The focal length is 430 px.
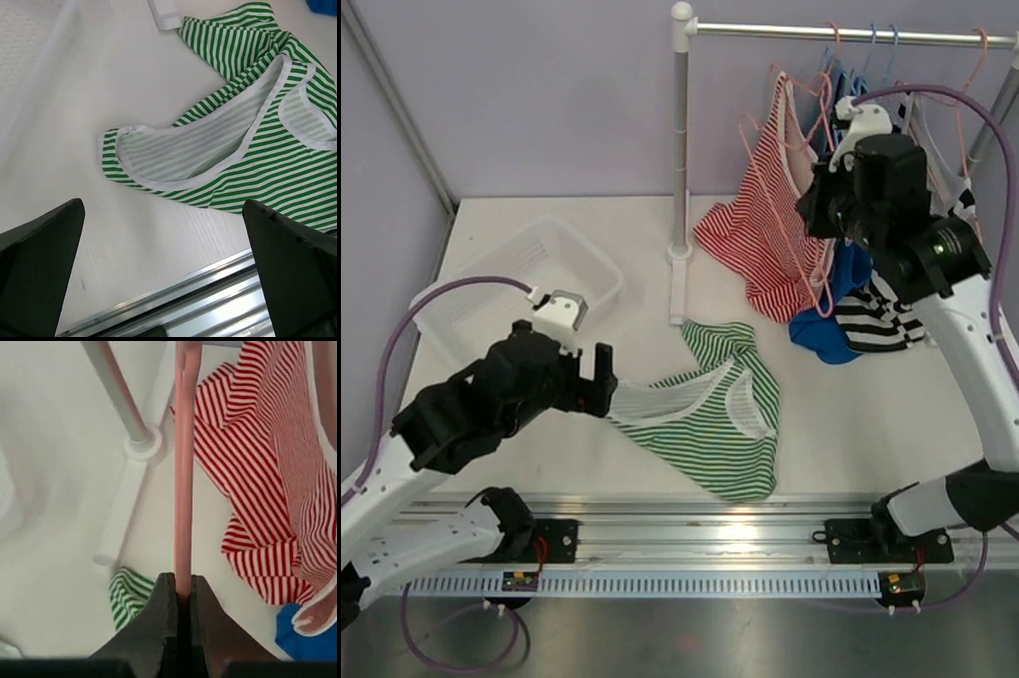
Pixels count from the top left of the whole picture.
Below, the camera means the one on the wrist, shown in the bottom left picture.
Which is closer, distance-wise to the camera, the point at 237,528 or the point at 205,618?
the point at 205,618

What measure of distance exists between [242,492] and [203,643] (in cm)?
46.8

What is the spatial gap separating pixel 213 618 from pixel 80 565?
0.492 meters

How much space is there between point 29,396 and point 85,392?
9.3 cm

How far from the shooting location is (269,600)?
1.646 feet

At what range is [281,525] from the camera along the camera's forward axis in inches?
20.04

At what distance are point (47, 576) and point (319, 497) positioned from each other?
0.391 meters

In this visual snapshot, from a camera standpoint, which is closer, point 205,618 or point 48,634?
point 205,618

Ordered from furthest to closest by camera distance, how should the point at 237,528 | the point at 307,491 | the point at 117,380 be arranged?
the point at 237,528, the point at 117,380, the point at 307,491

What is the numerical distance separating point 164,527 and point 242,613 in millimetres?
150

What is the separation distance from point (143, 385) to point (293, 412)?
30.6cm

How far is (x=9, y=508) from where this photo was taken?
0.508 m

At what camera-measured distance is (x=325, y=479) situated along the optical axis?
29.9 centimetres

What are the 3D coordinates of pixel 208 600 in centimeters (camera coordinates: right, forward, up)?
(1.1, 11.4, -2.4)

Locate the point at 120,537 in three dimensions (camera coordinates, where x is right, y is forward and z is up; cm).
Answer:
(-6.1, 55.5, -3.6)

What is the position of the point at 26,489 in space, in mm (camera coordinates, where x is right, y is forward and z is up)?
(-204, 630, 29)

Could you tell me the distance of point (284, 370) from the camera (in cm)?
41.4

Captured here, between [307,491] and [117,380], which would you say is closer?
[307,491]

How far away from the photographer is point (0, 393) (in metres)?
0.701

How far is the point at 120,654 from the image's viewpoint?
79mm

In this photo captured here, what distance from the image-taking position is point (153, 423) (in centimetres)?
60.2

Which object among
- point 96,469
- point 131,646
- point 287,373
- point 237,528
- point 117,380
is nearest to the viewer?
point 131,646

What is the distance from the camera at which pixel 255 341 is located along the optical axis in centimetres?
45.4
